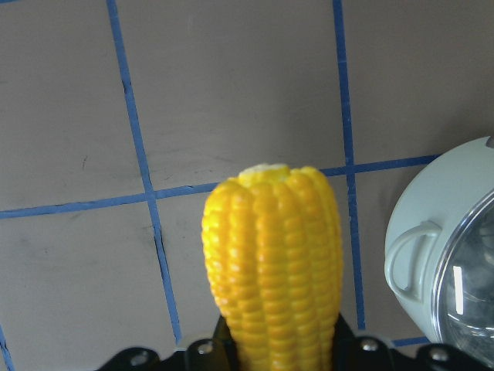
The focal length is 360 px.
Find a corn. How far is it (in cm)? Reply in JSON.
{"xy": [272, 236], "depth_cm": 10.8}
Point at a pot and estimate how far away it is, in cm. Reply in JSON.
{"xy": [440, 233], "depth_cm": 30.4}
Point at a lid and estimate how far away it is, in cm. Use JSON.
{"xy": [467, 273], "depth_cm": 38.4}
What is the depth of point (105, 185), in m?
0.43
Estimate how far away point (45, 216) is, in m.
0.44
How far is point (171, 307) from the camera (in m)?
0.46
